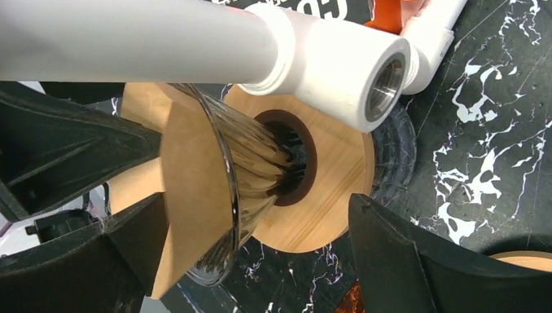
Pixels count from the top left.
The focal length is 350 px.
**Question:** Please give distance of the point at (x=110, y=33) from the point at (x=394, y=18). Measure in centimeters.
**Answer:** 20.4 centimeters

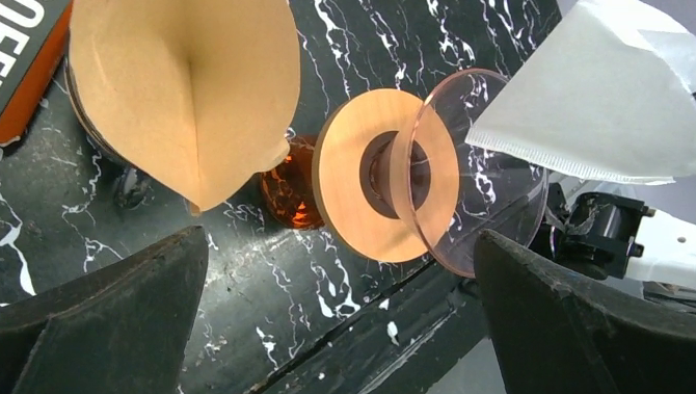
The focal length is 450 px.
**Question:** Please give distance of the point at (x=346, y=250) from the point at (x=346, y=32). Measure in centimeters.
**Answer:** 22.3 centimeters

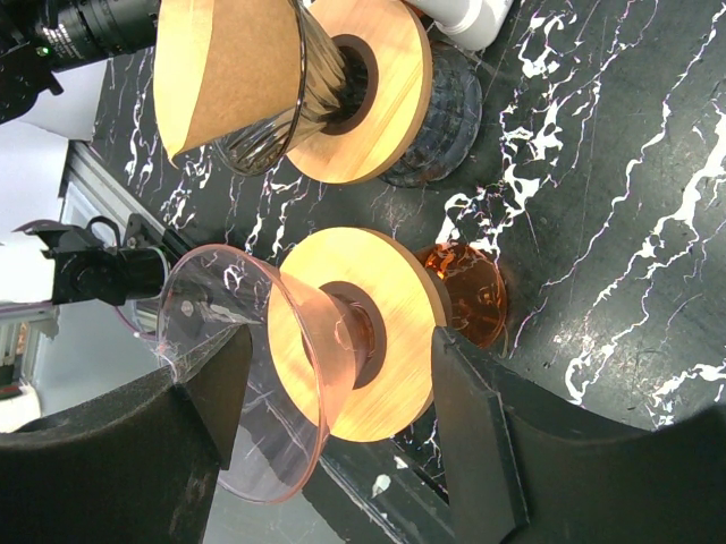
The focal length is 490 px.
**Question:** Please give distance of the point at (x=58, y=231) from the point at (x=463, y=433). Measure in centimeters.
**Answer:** 54.7 centimeters

